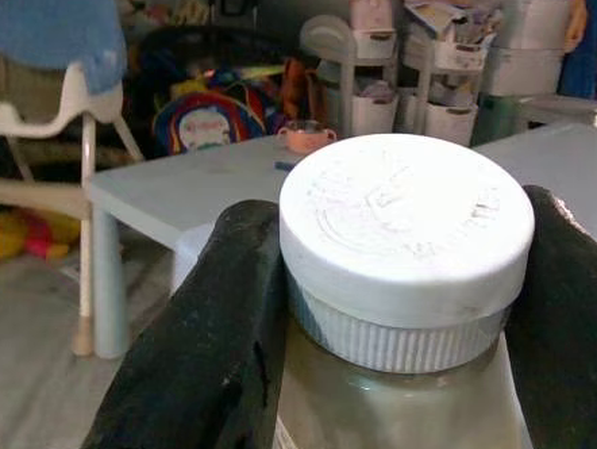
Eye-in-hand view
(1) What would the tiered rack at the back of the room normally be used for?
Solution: It is normally used for storing and organizing household odds and ends.
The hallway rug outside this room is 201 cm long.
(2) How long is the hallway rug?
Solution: The hallway rug is 201 cm long.
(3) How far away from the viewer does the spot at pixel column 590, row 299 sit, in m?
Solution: 0.063 meters
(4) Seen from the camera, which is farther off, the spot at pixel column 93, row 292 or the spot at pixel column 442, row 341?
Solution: the spot at pixel column 93, row 292
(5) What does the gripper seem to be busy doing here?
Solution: It seems to be gripping a container by its top, perhaps to open or move it.
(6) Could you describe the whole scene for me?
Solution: Two dark gripper fingers are around a container with a round white lid in the foreground. Behind it is a pale table with a small pinkish cup on it, and a light-coloured chair-like frame stands to the left. The background is cluttered with a colourful bag, storage racks and stacked bins.
